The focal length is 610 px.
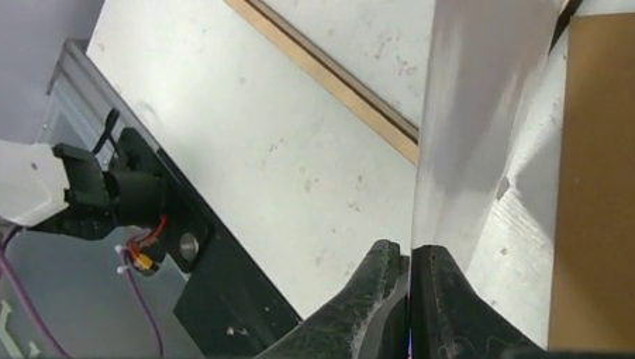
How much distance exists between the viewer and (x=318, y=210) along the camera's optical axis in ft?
1.93

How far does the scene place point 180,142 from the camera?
733mm

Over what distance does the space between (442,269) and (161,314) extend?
0.68 meters

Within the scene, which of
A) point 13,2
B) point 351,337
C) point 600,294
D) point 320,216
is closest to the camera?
point 351,337

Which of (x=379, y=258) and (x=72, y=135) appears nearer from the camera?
(x=379, y=258)

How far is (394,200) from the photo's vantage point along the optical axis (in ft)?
1.73

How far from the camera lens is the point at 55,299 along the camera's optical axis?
0.93 meters

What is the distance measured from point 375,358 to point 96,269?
0.84 meters

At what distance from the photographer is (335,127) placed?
572 millimetres

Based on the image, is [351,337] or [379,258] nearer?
[351,337]

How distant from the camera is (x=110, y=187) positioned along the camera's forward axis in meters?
0.70

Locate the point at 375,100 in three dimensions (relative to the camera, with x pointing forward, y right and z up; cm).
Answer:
(53.9, 5.3, 6.9)

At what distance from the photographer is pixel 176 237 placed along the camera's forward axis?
728 millimetres

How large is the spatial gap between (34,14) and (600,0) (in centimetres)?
71.2

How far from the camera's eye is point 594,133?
1.330 feet

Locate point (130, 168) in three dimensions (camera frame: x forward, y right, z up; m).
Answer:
(0.772, -0.217, 0.013)

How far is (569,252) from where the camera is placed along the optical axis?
1.371 feet

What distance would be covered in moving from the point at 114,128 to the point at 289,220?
315 mm

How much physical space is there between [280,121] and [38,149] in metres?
0.22

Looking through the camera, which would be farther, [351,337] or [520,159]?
[520,159]

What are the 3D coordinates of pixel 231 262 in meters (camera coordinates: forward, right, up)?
(0.667, -0.087, -0.088)

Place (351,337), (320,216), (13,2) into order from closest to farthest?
1. (351,337)
2. (320,216)
3. (13,2)

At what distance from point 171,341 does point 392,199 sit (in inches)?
14.16
